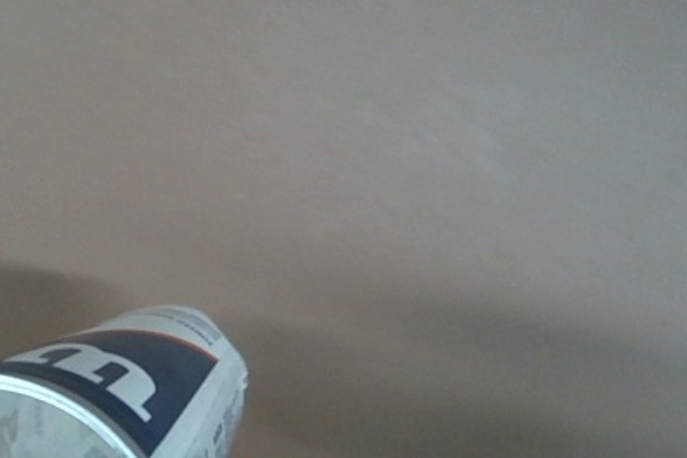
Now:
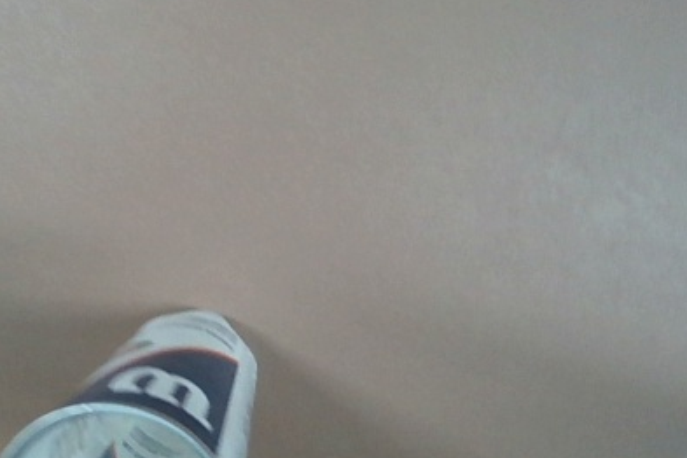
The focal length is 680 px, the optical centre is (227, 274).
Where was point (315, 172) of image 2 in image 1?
[152, 120]
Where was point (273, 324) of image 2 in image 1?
[121, 265]
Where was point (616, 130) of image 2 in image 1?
[414, 78]
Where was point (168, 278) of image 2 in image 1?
[16, 228]
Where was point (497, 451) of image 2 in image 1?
[324, 363]
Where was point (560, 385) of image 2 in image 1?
[374, 302]
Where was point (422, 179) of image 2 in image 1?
[250, 125]
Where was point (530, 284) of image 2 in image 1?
[347, 216]
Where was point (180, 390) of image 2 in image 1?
moved
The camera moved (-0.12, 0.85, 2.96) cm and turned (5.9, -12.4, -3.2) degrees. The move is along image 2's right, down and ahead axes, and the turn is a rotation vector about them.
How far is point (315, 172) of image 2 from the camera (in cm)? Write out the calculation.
Same point in image 1: (152, 120)
Lens distortion: small
With the camera's turn undone = (152, 120) rotated by (-5.9, 12.4, 3.2) degrees = (306, 193)
Disparity in y = 193 - 172 = 21 px
Pixels from centre = 193 - 274 = -81 px
Depth = (focal length * move down - pixels from centre * move ahead) / disparity = (680 * 0.85 - (-81) * 2.96) / 21 = (578 - (-239.76)) / 21 = 817.76 / 21 = 38.9 cm
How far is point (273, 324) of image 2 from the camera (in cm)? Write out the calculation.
Same point in image 1: (121, 265)
Lens distortion: small
With the camera's turn undone = (121, 265) rotated by (-5.9, 12.4, 3.2) degrees = (268, 333)
Disparity in y = 333 - 324 = 9 px, too small to triangulate
Estimated depth: about 39.8 cm
